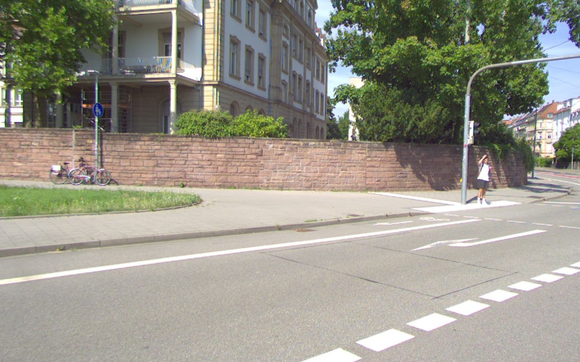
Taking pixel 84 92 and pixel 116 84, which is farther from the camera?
pixel 84 92

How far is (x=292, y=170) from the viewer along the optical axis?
20569 mm

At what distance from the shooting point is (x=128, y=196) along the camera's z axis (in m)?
14.1

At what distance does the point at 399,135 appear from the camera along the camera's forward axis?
22.1 m

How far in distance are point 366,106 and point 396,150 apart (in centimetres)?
256

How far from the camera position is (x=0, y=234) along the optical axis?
8.34 m

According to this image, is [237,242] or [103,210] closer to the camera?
[237,242]

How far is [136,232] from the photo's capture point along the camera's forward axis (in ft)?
29.8

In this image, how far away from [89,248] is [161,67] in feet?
89.3

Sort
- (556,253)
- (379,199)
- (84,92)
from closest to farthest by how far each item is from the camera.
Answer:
(556,253), (379,199), (84,92)

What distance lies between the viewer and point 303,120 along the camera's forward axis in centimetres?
5185

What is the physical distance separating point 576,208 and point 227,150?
13.8 metres

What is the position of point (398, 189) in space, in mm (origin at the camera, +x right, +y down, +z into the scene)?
(5349, 408, 22411)

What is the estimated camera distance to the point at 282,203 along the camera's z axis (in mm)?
14954

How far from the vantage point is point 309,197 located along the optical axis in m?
17.1

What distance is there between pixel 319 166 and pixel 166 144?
267 inches

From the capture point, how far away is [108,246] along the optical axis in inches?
324

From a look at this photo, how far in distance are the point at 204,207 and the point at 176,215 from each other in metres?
1.60

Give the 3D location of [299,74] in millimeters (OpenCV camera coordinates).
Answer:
(1013, -11160, 49771)

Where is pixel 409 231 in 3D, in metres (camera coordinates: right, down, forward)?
(2.77, 1.11, 10.65)

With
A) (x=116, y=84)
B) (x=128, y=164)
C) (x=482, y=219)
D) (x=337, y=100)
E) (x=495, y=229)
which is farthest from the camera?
(x=116, y=84)

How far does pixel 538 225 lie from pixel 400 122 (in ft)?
35.2

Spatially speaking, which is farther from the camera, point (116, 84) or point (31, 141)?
point (116, 84)
